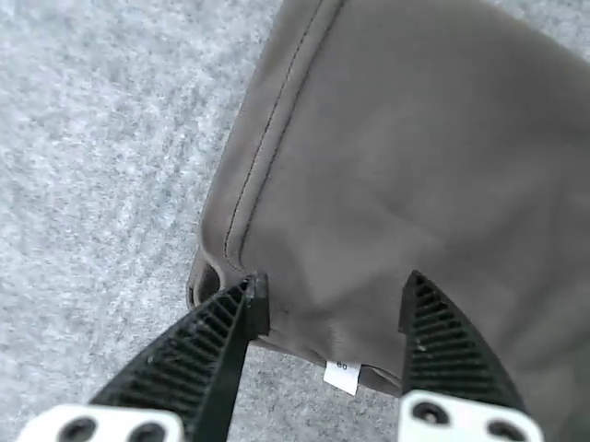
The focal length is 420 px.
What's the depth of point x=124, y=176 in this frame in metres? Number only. 0.163
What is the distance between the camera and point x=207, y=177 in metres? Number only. 0.164
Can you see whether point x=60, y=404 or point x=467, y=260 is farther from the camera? point x=60, y=404
